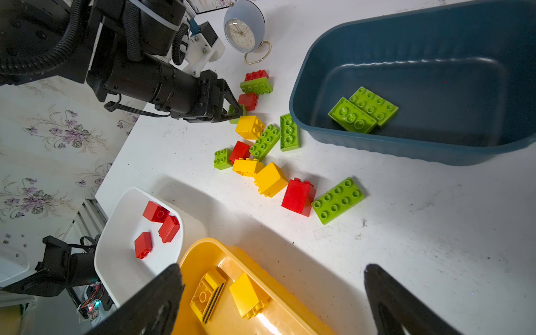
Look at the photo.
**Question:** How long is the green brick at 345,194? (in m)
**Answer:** approximately 0.062 m

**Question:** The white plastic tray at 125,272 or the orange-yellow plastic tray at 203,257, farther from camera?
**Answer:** the white plastic tray

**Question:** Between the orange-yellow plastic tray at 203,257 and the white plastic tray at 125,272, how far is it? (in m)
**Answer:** approximately 0.220 m

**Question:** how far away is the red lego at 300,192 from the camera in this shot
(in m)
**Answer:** approximately 0.255 m

